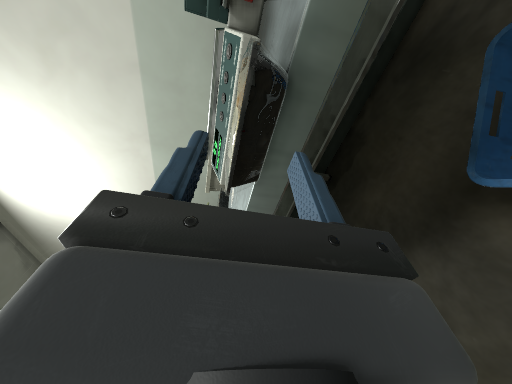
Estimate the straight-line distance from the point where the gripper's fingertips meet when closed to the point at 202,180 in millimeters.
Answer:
1465

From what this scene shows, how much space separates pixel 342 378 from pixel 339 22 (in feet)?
0.654

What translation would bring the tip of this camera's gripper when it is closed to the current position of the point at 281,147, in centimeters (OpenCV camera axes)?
(3.2, -1.8, 5.7)

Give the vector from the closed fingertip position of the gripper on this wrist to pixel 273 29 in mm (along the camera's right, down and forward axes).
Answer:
(29, -203, 119)

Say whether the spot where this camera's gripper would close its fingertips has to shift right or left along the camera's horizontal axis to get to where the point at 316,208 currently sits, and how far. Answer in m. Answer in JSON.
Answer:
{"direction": "right", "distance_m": 0.037}

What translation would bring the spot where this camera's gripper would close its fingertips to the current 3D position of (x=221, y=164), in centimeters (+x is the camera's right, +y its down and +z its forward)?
(-7.8, -3.4, 29.4)

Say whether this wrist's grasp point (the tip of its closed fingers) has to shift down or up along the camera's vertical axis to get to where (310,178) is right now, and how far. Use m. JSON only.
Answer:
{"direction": "down", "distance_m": 0.022}

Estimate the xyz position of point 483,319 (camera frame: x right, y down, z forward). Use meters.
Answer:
(0.699, 0.392, 0.572)

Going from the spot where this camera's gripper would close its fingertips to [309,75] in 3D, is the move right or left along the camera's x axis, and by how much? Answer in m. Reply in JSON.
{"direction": "right", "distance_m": 0.050}

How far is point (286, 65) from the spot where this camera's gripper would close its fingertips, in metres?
0.096

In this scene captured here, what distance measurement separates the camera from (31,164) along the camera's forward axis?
4.444 ft

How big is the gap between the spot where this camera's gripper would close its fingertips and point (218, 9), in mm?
340

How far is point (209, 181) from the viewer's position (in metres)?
0.963

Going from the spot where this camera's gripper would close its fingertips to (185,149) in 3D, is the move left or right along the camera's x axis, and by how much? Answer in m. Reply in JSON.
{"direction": "left", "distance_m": 0.038}

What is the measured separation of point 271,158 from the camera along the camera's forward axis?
0.705 ft

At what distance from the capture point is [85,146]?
1290mm

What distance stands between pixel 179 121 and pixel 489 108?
1326mm

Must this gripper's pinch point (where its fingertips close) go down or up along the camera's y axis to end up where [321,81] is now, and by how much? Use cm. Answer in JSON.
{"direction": "up", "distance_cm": 6.7}

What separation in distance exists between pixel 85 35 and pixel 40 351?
1.435m

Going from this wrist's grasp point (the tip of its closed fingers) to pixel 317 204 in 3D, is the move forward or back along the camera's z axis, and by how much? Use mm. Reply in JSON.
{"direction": "back", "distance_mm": 46}
